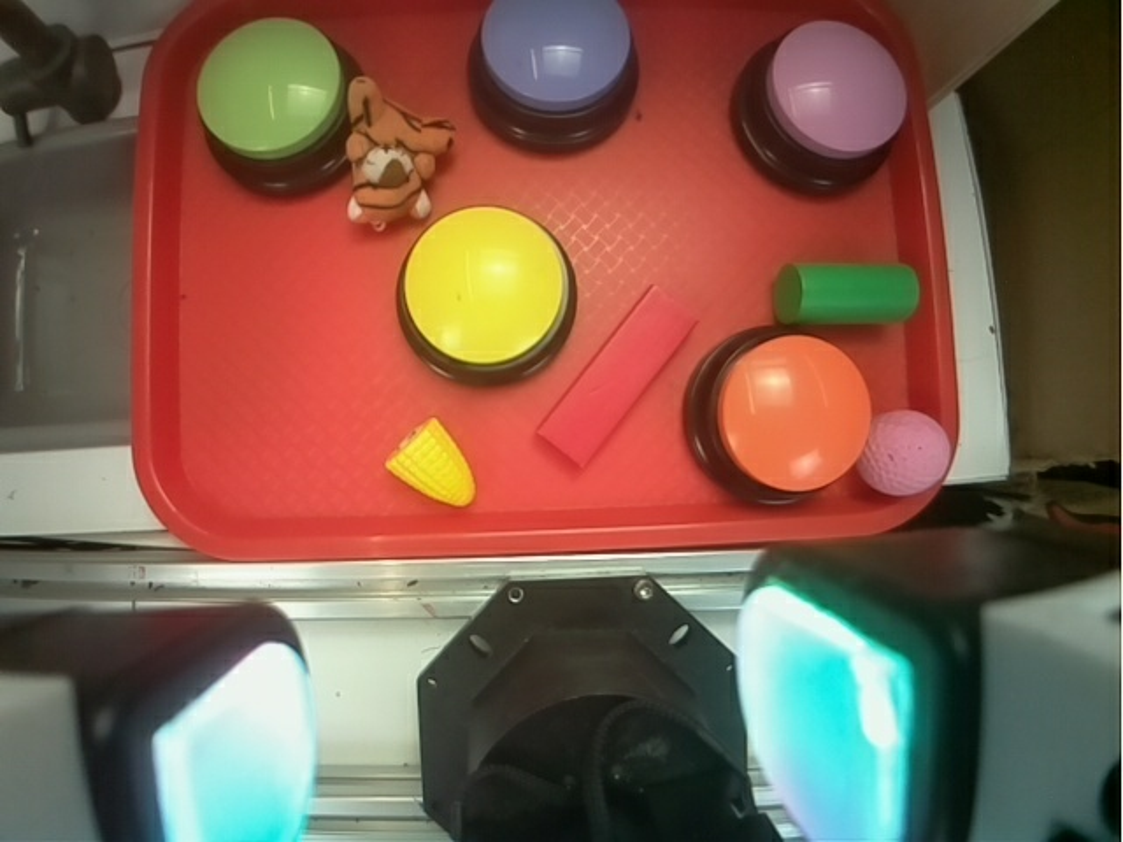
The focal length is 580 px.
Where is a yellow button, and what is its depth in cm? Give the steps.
Location: (488, 286)
Endpoints: (486, 206), (486, 385)
Size in pixels = 385 - 206 = 179 px
Real size ~ 8.0 cm
Depth = focal length * real size / size in pixels = 580 * 8.0 / 179 = 25.9 cm
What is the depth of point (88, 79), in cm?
27.7
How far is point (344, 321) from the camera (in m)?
0.288
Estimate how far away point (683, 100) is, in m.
0.296
